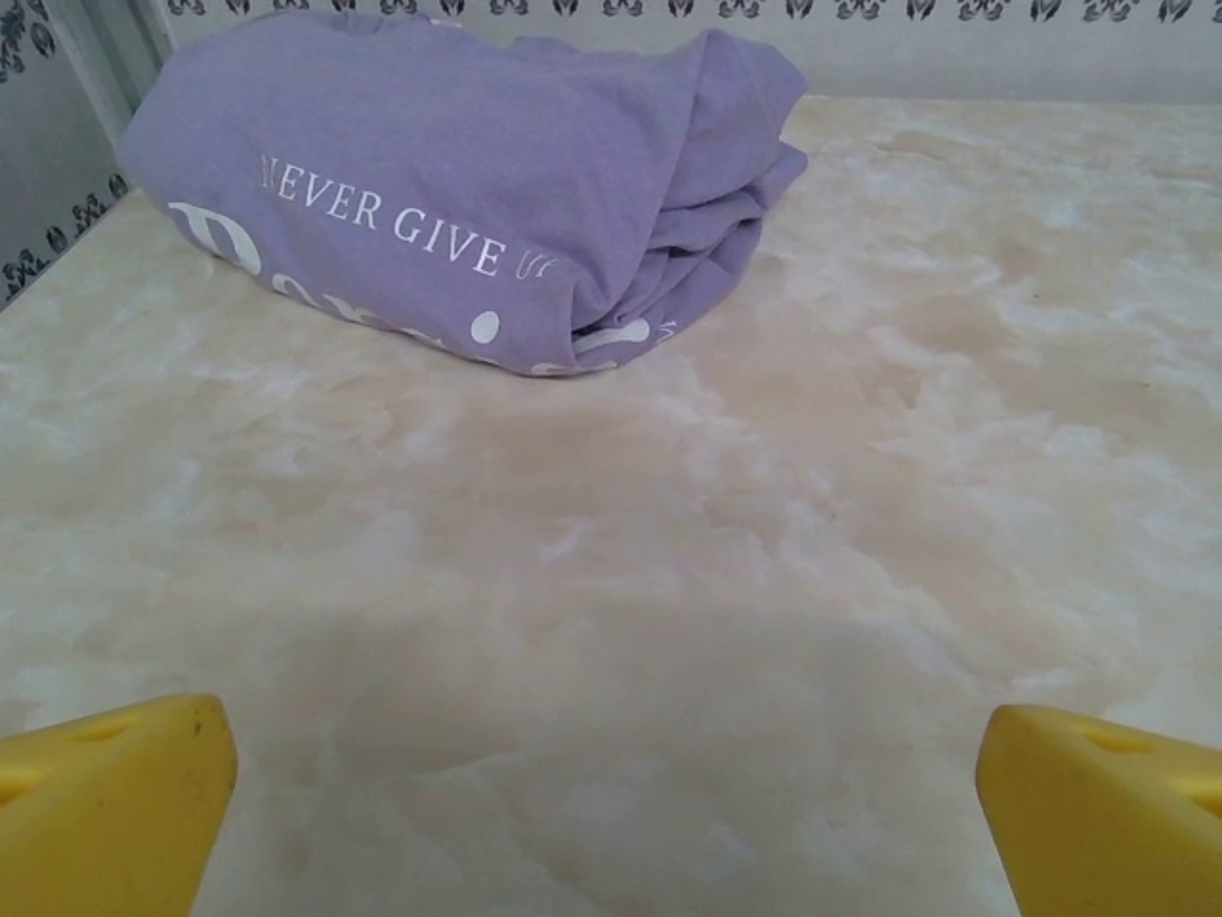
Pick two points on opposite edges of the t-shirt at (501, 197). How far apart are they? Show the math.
Real size ≈ 23.4 cm
Opposite edges: (136, 180), (768, 210)
Apparent size = √((768 - 136)² + (210 - 180)²) = 633 px
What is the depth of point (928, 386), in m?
0.24
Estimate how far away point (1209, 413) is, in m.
0.23
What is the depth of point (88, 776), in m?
0.07
